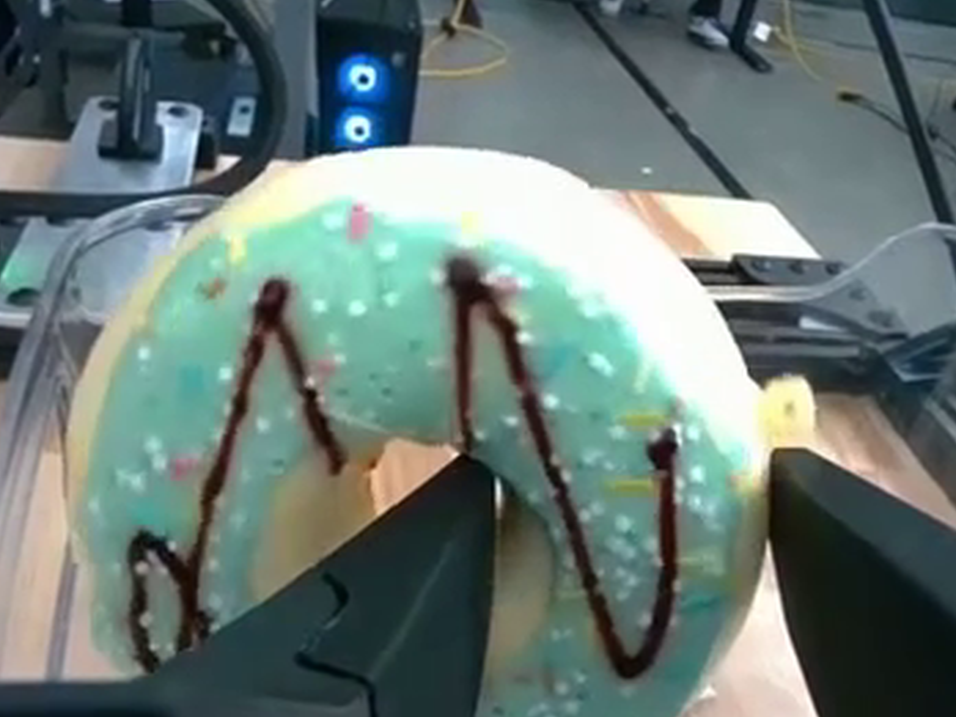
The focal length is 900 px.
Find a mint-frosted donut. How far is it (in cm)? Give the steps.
Pixel: (421, 298)
Opposite edges: (114, 321), (750, 594)
Apparent size = sqrt((750 - 114)^2 + (594 - 321)^2) = 692 px
Real size ≈ 7.8 cm
Depth = focal length * real size / apparent size = 900 * 7.8 / 692 = 10.1 cm
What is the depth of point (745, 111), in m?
3.501
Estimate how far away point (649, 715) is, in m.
0.105
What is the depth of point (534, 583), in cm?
10.3
